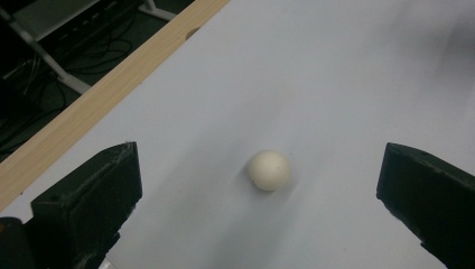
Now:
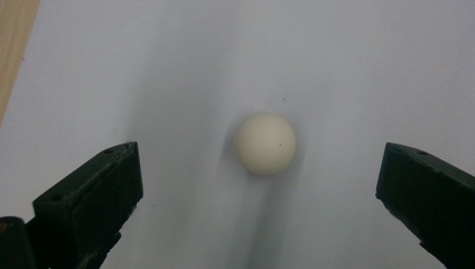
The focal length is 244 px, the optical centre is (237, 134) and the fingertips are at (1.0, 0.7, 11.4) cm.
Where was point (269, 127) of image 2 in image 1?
[271, 157]
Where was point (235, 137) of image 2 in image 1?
[249, 165]
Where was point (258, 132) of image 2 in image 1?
[263, 159]
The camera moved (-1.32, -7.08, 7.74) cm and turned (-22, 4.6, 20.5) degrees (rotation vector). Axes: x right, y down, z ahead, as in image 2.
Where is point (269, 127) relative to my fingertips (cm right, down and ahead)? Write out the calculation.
Match in image 1: (271, 157)
Lens distortion: small
Without the rotation = (271, 157) rotated by (22, -4.6, -20.5) degrees = (241, 53)
Parallax in y = 53 − 127 = -74 px
Pixels from centre = 53 − 134 = -81 px
Depth = (focal length × move down − pixels from centre × move ahead) ÷ parallax = (244 × (-7.08) − (-81) × 7.74) ÷ (-74) = (-1727.52 − (-626.94)) ÷ (-74) = -1100.58 ÷ (-74) = 14.9 cm
Right of the camera = (x − centre x) × depth ÷ focal length = (269 − 237) × 14.9 ÷ 244 = 2.0 cm
Down from the camera = (y − centre y) × depth ÷ focal length = (127 − 134) × 14.9 ÷ 244 = -0.4 cm
From the fingertips = (right, down, depth) − fingertips = (2.0, -0.4, 14.9) − (1.0, 0.7, 11.4) = (1.0, -1.1, 3.5) cm
Is that point where the fingertips would close? no
